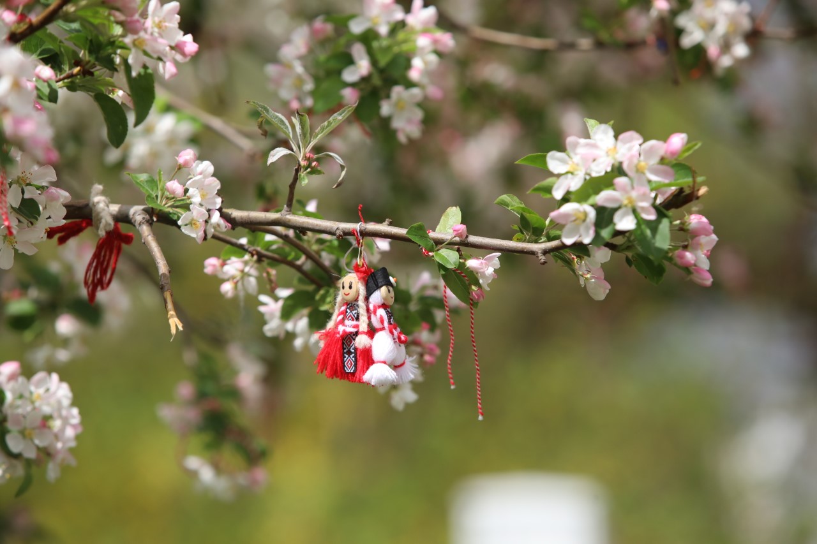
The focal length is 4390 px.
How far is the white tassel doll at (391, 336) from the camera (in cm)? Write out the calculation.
Opposite edges: (384, 266), (381, 387)
Real size ≈ 7.5 cm
Apparent size = √((384 - 381)² + (387 - 266)²) = 121 px
Distance from the camera = focal length · real size / apparent size = 4390 · 7.5 / 121 = 272.1 cm
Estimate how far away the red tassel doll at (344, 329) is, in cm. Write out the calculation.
Opposite edges: (361, 260), (360, 383)
Real size ≈ 7.6 cm
Apparent size = √((361 - 360)² + (383 - 260)²) = 123 px
Distance from the camera = focal length · real size / apparent size = 4390 · 7.6 / 123 = 271.3 cm
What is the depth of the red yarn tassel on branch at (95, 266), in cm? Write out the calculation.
Opposite edges: (47, 230), (94, 302)
Real size ≈ 5.4 cm
Apparent size = √((94 - 47)² + (302 - 230)²) = 86 px
Distance from the camera = focal length · real size / apparent size = 4390 · 5.4 / 86 = 275.7 cm
